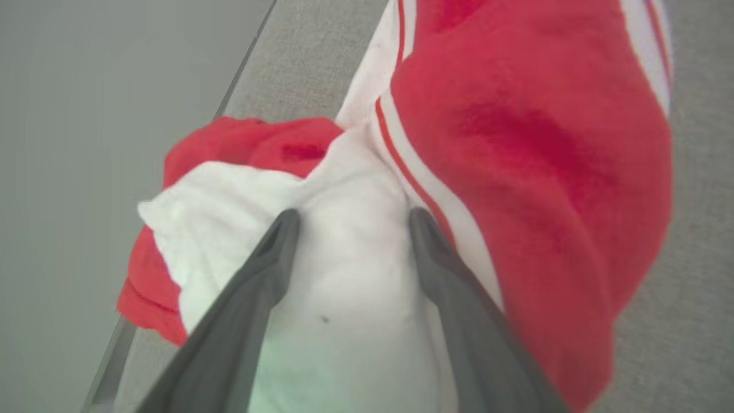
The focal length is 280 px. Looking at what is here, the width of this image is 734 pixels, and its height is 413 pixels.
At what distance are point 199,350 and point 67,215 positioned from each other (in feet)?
1.415

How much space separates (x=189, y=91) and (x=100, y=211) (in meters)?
0.203

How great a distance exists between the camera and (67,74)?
0.927ft

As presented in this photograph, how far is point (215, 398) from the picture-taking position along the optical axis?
2.05 inches

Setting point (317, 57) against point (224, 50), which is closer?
point (317, 57)

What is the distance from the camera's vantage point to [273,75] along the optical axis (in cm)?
18.1

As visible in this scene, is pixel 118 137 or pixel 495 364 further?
pixel 118 137

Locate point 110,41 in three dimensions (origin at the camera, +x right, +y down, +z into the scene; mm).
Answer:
(-289, -178, 304)

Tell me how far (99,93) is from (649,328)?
51.0 cm

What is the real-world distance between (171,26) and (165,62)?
0.046 meters

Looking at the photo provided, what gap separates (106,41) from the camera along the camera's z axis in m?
0.301

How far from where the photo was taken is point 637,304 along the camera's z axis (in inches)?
4.27

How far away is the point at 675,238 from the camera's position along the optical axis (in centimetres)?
10.9

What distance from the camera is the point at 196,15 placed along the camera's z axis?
0.373 meters

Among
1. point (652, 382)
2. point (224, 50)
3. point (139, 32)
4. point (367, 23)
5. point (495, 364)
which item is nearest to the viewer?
point (495, 364)

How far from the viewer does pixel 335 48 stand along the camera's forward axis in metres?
0.172

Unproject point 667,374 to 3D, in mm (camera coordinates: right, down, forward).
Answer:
(121, 71, 102)

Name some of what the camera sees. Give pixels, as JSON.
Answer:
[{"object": "garment", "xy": [515, 171]}]
